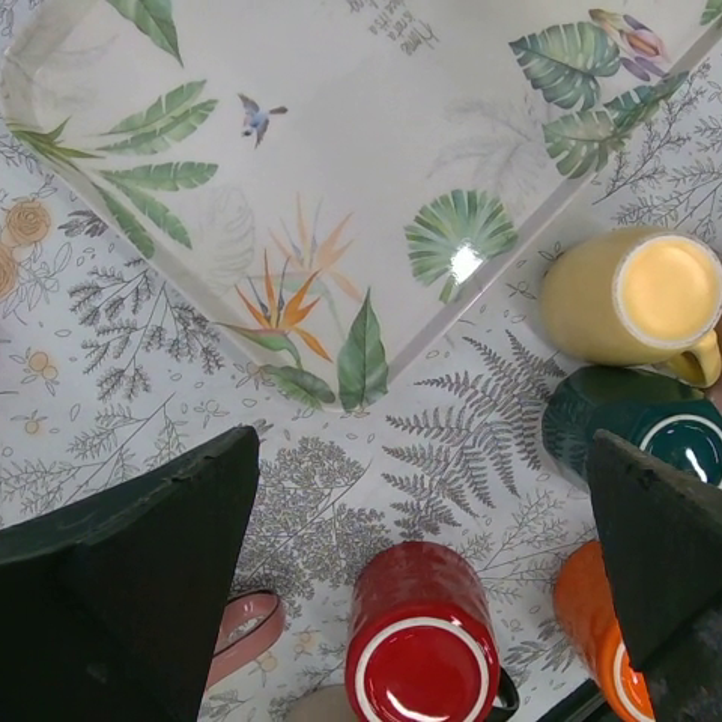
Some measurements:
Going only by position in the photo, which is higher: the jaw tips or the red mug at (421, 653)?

the jaw tips

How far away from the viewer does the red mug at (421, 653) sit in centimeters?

30.2

